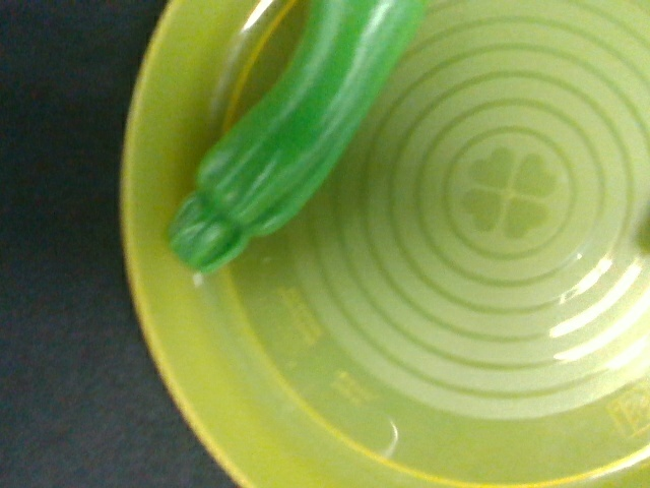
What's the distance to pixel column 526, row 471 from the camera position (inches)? 6.2 inches, roughly.
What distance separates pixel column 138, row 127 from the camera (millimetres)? Pixel column 138, row 127 sits about 143 millimetres away.
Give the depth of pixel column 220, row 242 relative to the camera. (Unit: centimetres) That's 14.5 centimetres.
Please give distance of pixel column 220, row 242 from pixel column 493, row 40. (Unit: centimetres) Estimated: 8.6 centimetres.
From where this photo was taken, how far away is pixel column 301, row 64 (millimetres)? It's 141 millimetres away.
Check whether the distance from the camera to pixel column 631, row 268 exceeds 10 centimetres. yes
